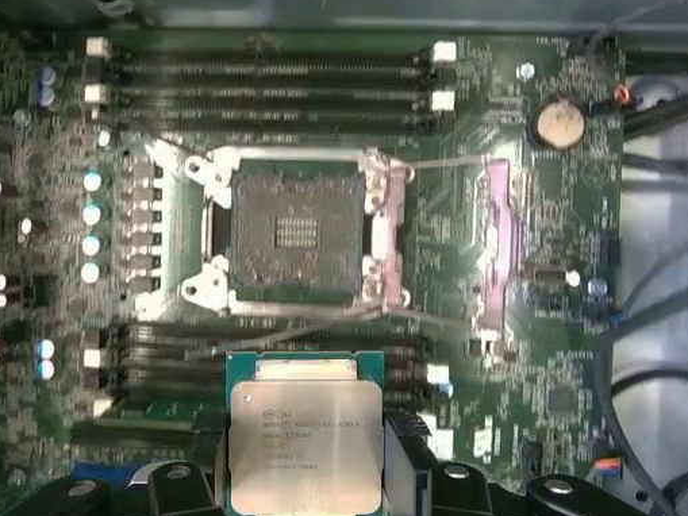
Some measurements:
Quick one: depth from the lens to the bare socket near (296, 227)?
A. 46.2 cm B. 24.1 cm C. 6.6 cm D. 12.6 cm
B.

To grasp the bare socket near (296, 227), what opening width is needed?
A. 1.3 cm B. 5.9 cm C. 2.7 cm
B.

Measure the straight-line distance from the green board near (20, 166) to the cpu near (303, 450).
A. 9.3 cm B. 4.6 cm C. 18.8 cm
C.

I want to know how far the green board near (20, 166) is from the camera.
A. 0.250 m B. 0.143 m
A.

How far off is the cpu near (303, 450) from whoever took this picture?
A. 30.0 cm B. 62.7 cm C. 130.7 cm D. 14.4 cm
D.

